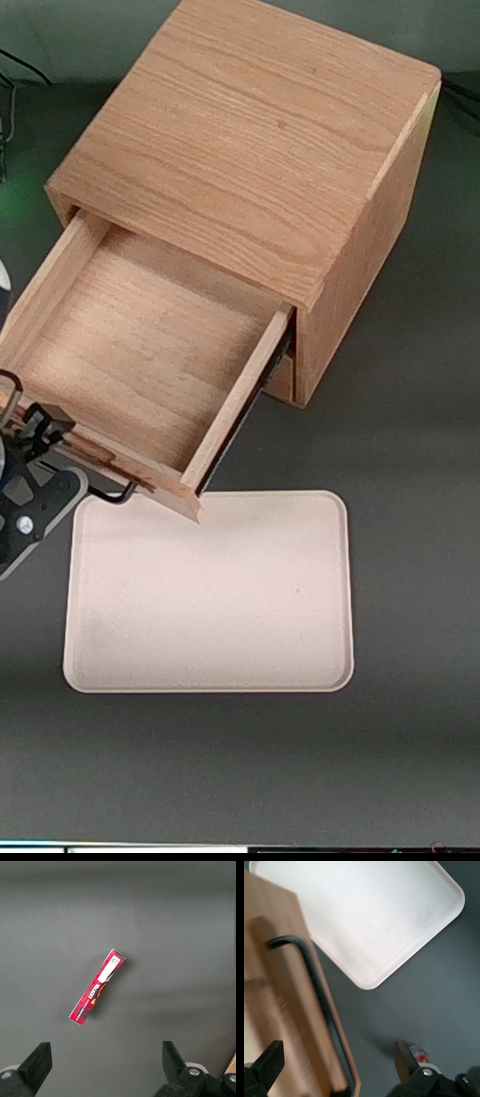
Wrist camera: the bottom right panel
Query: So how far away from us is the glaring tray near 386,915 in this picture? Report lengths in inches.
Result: About 15.2 in.
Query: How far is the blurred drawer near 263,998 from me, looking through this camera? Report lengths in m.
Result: 0.159 m or so.
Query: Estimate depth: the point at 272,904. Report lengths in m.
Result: Estimated at 0.219 m.
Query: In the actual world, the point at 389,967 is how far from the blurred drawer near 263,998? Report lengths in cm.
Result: Best guess: 29.4 cm.
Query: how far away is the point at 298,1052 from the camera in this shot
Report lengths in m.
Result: That's 0.183 m.
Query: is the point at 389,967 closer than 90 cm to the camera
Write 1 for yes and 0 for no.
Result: 1
